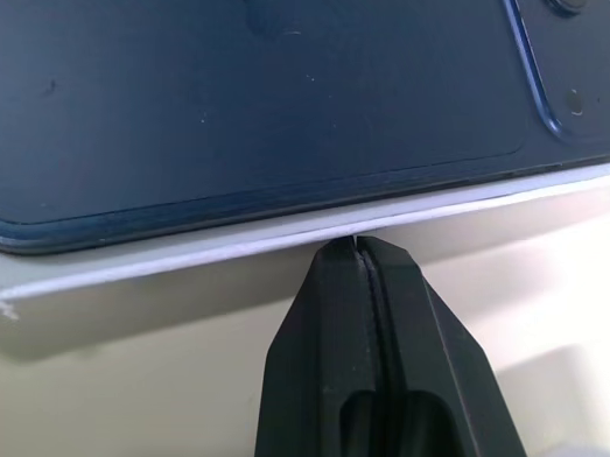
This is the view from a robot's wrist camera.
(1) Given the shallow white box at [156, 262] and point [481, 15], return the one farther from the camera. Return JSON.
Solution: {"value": "point [481, 15]"}
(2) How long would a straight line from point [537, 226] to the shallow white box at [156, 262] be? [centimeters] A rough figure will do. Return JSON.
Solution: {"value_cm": 12}
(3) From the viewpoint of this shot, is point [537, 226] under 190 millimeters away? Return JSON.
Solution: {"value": true}
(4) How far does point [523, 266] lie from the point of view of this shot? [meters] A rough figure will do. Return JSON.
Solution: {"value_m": 0.14}
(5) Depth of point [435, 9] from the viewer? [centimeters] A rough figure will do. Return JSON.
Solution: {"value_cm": 10}
